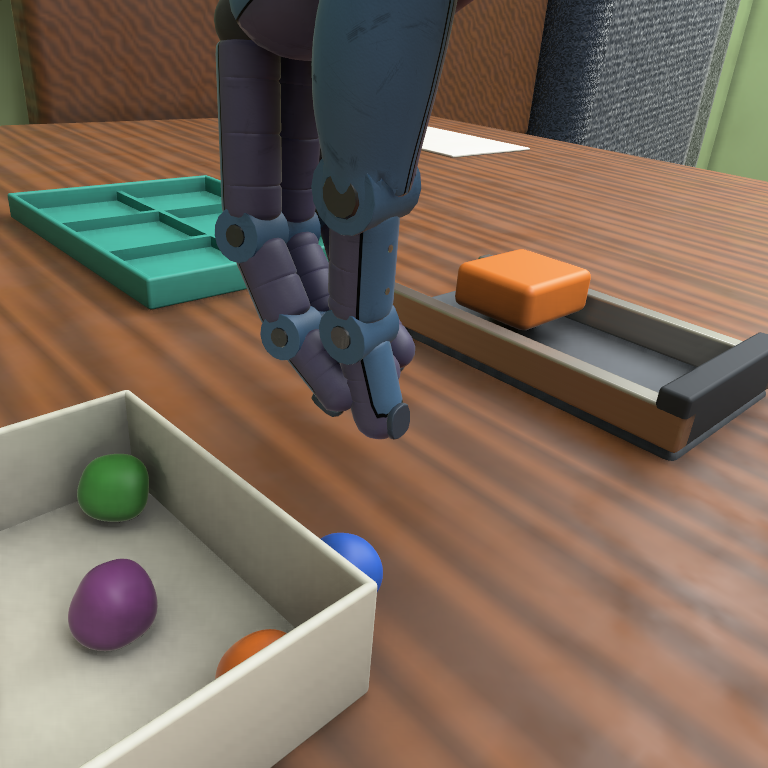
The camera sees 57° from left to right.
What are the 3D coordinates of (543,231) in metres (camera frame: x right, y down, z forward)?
(0.148, -0.142, 0.653)

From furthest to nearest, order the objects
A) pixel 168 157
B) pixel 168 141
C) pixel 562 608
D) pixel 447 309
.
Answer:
pixel 168 141
pixel 168 157
pixel 447 309
pixel 562 608

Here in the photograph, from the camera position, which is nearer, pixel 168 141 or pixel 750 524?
pixel 750 524

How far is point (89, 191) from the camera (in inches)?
23.64

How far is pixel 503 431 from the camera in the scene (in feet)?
1.06

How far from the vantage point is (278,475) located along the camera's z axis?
28.1 centimetres

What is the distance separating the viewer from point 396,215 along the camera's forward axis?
0.601 ft

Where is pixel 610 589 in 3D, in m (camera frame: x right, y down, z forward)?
(0.076, 0.069, 0.237)

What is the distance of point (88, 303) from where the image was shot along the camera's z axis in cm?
42.4

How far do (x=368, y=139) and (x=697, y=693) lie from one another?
6.96 inches

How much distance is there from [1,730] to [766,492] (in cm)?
28.5

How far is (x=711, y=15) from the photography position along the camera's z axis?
2.01m

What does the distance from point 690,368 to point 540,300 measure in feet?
0.31

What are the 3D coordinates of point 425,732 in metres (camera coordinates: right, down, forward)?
(0.011, 0.091, 0.184)

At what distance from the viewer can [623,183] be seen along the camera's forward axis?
896 millimetres

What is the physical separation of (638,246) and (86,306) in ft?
1.52

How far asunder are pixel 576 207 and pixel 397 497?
56.9 cm

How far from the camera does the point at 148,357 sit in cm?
36.6

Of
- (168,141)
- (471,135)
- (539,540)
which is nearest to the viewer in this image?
(539,540)

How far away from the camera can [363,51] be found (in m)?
0.15

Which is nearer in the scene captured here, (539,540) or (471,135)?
(539,540)

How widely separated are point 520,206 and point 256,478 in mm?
547

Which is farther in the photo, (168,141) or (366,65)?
(168,141)
